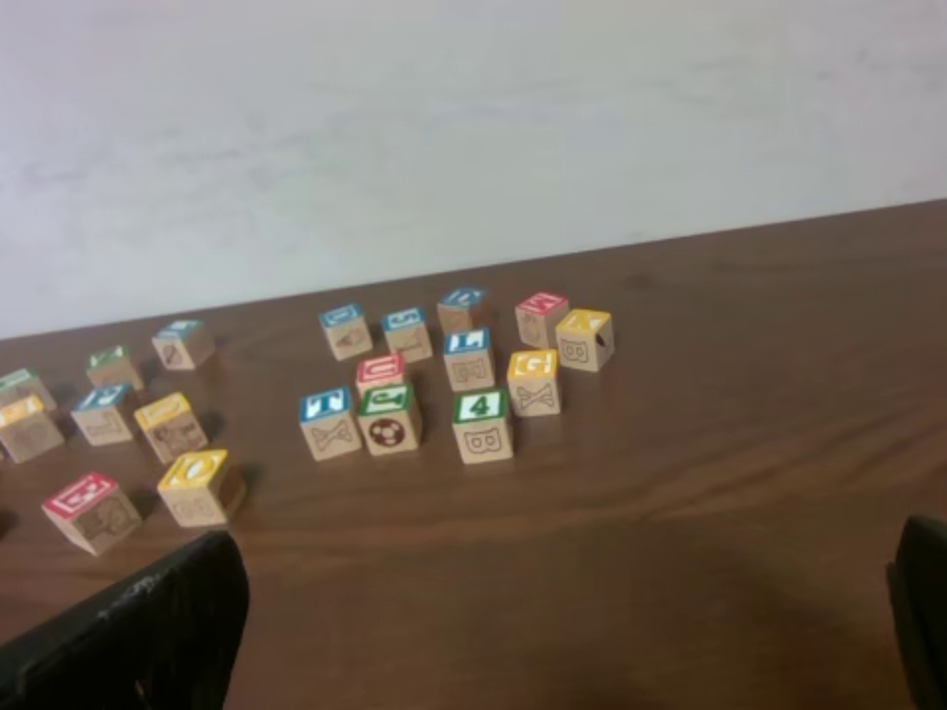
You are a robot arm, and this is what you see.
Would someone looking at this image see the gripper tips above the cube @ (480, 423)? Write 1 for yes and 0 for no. 0.
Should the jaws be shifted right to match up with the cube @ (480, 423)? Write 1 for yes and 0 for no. 0
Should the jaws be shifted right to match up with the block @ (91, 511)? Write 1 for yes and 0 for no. 0
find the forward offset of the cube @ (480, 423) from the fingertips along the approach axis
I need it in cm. Still 24.1 centimeters.
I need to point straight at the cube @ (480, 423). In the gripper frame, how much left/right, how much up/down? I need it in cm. The gripper should go 4.4 centimeters left and 11.6 centimeters down.
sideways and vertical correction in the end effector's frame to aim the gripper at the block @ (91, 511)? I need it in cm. Move 25.1 centimeters left and 14.9 centimeters down.
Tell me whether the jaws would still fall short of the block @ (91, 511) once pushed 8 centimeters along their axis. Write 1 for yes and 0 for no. 1
